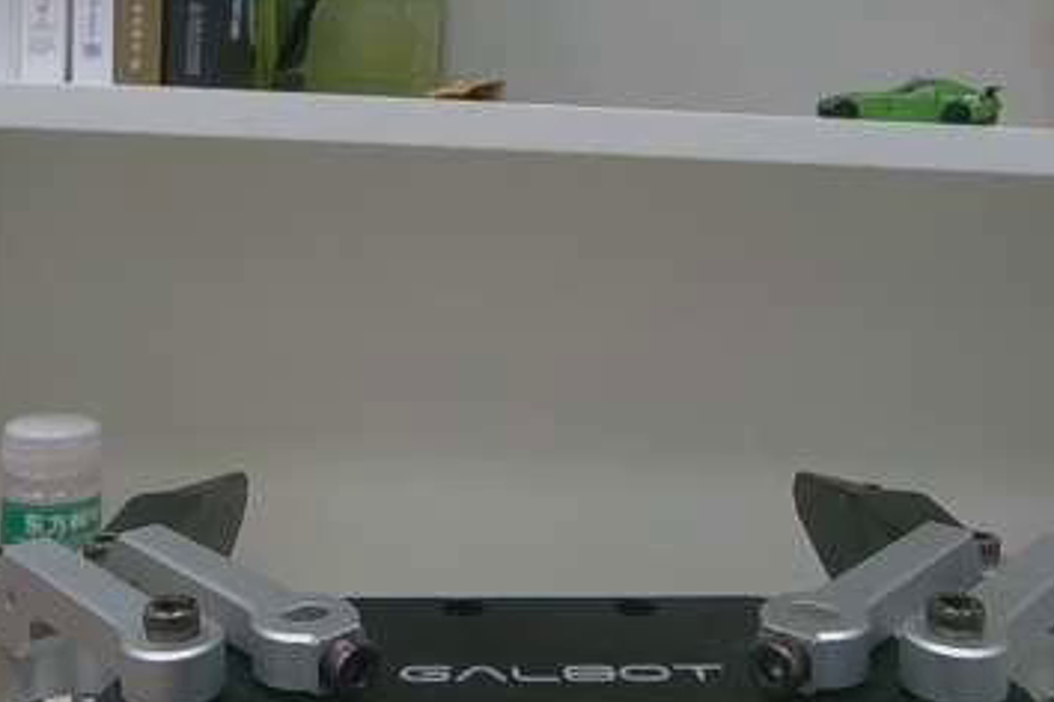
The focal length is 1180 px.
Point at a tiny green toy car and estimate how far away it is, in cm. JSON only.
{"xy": [924, 99], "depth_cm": 53.5}
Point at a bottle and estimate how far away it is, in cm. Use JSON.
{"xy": [349, 19], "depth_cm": 55.9}
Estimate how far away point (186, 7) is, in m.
0.492
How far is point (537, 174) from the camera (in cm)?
65.5
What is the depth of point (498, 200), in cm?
69.4
